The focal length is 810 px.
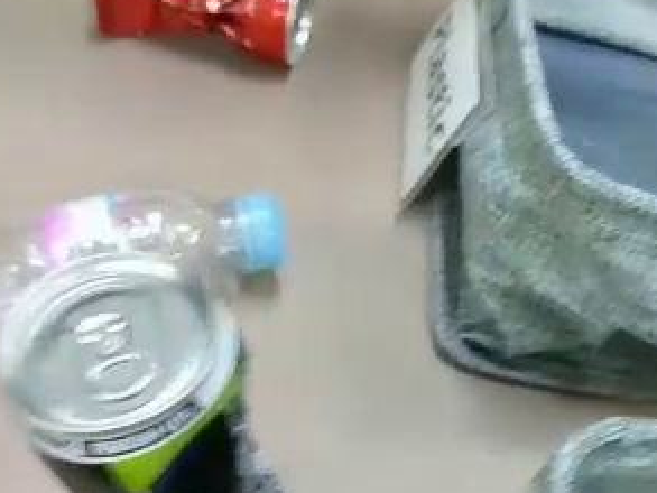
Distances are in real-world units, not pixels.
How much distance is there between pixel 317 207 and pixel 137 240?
10.5 centimetres

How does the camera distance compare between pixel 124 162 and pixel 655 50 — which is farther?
pixel 655 50

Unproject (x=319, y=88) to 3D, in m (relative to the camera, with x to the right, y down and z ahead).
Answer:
(-0.006, -0.087, 0.440)

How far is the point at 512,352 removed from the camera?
0.320m

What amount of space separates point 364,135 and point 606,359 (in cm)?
17.4

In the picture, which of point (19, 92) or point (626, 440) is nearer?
point (626, 440)

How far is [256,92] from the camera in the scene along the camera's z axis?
43.5cm

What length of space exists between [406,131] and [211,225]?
0.455 feet

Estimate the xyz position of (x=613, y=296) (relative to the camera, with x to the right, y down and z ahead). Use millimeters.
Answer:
(100, 16, 275)

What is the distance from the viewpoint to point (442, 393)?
326mm

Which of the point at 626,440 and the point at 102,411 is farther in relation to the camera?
the point at 626,440

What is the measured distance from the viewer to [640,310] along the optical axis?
0.897 ft

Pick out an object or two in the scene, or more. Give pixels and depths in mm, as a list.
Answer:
- red crushed can [205,5]: 427 mm

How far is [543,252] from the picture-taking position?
28.5 centimetres

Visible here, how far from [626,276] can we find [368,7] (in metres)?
0.290

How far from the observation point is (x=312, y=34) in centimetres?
47.3

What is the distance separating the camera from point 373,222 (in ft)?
1.250

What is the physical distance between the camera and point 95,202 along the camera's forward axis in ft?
1.013
